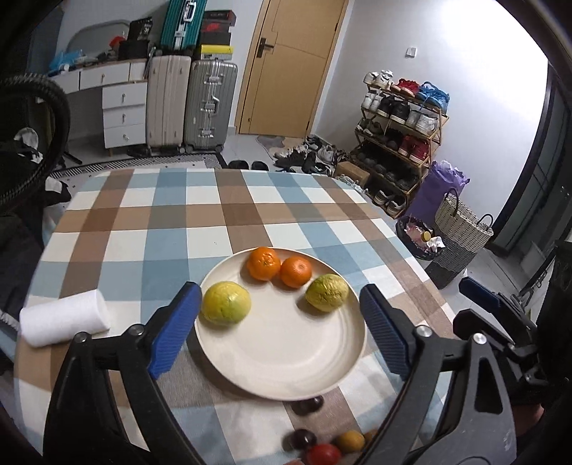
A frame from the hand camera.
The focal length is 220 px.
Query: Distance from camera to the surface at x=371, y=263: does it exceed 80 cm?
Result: No
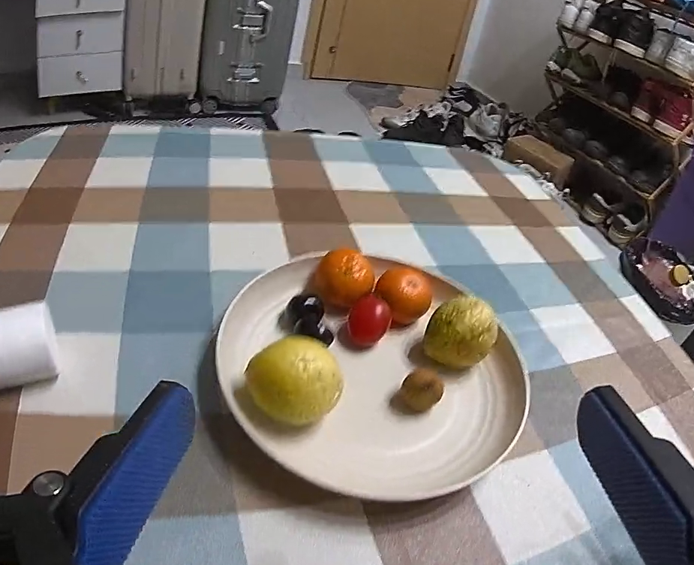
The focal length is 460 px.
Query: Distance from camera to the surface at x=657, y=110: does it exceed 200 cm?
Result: No
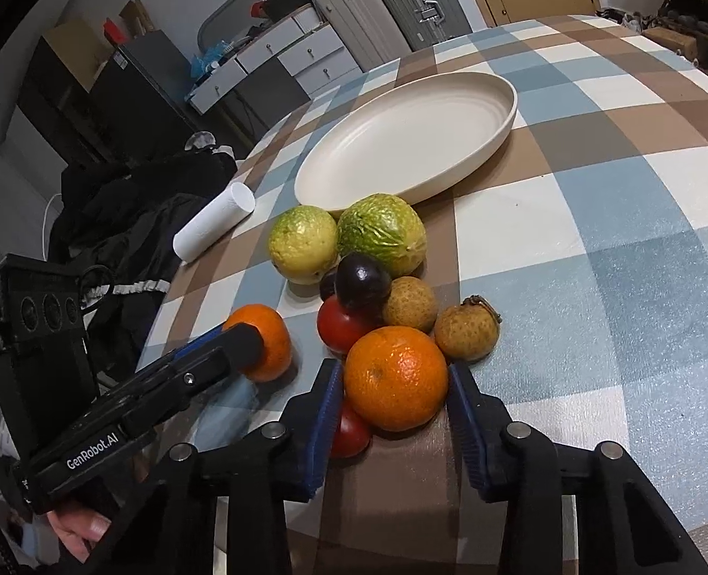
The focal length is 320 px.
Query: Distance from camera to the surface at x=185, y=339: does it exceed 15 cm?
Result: Yes
